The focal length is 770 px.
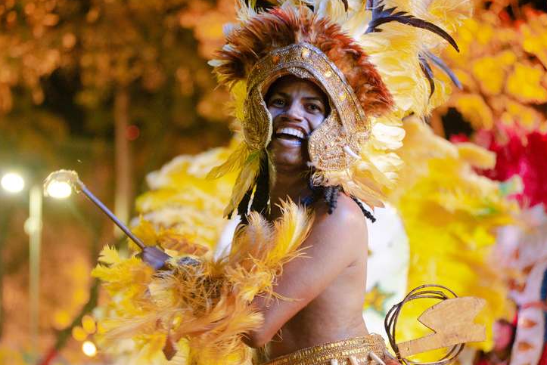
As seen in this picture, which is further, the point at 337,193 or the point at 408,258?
the point at 408,258

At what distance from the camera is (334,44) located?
2.87 meters

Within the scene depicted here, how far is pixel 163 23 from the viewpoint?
9216 millimetres

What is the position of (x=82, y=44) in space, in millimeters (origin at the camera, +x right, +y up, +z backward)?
(-2296, 1667, -9272)

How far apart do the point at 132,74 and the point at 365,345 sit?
733 centimetres

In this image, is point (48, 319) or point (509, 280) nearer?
point (509, 280)

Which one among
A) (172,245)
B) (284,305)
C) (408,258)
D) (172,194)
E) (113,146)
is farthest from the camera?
(113,146)

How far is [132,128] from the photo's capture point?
1129 cm

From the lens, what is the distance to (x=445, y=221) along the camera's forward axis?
5054 millimetres

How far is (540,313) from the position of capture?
16.2ft

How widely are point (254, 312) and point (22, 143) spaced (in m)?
8.78

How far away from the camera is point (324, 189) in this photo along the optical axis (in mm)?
2797

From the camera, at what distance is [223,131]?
11.0 m

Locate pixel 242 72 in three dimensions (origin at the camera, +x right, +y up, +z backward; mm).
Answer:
(-125, 443, -3116)

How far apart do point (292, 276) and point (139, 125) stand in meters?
8.94

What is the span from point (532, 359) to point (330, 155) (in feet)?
8.68

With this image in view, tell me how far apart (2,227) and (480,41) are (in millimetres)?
6914

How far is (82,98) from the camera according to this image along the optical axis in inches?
400

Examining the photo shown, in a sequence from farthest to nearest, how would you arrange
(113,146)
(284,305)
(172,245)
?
(113,146)
(172,245)
(284,305)

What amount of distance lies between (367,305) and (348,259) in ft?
5.70

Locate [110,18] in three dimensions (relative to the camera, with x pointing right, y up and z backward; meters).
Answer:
(-1.90, 1.91, -8.94)

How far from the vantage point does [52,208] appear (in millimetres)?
12200

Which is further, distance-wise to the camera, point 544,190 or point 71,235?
point 71,235
